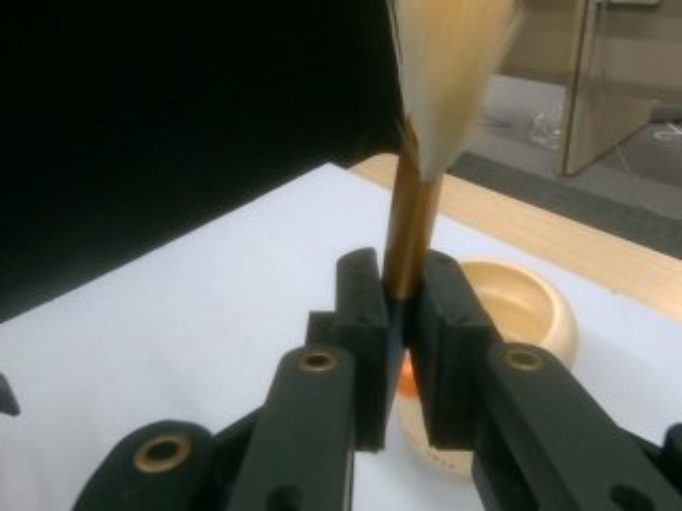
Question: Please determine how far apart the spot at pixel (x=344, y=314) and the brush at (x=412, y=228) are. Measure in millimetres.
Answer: ~21 mm.

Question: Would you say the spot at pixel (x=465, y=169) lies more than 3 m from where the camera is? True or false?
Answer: False.

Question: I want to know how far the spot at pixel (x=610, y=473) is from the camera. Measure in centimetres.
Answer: ~4.7 cm.

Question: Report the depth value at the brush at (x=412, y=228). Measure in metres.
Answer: ~0.086 m.

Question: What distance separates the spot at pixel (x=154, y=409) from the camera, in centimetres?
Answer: ~35.7 cm.

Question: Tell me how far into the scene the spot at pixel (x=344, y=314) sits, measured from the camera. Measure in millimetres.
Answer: ~79 mm.

